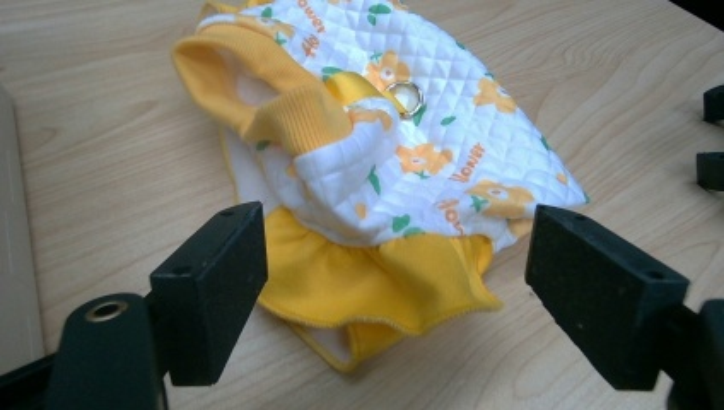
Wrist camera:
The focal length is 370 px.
[INFO] the spot at x=472, y=26 vs the spot at x=190, y=308 nearer camera: spot at x=190, y=308
[INFO] lens-to-spot at x=186, y=117 distance (millimetres): 209
[INFO] the spot at x=260, y=175 distance from viewpoint (millimetres): 186
[INFO] the spot at x=77, y=265 to the spot at x=318, y=139 straight line (millimetres): 120
[INFO] the spot at x=318, y=139 depth (from camera) (millimetres): 131
[INFO] the spot at x=77, y=265 observed depth (millimetres): 157
[INFO] est. distance the spot at x=190, y=308 to the spot at x=186, y=117 (millimetres): 173
[INFO] the spot at x=258, y=236 z-depth (millimetres): 95
